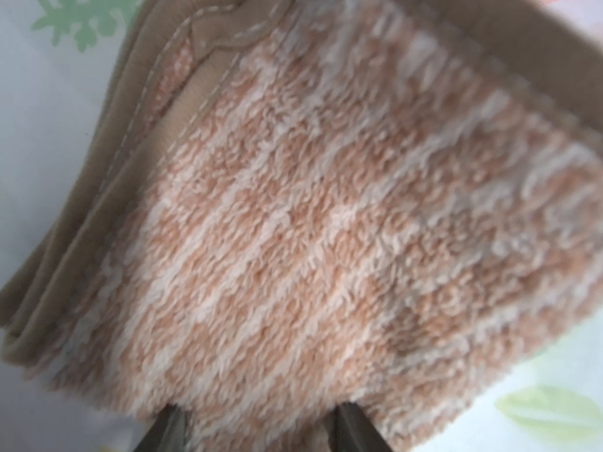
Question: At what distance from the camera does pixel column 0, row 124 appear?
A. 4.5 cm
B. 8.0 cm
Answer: B

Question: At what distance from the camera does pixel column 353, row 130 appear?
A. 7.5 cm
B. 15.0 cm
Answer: A

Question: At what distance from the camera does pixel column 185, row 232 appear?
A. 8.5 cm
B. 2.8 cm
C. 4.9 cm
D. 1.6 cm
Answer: A

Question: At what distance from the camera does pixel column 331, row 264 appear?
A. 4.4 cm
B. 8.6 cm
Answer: B

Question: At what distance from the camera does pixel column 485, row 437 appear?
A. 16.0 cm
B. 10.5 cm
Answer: B

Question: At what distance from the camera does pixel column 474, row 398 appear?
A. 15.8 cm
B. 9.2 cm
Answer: B

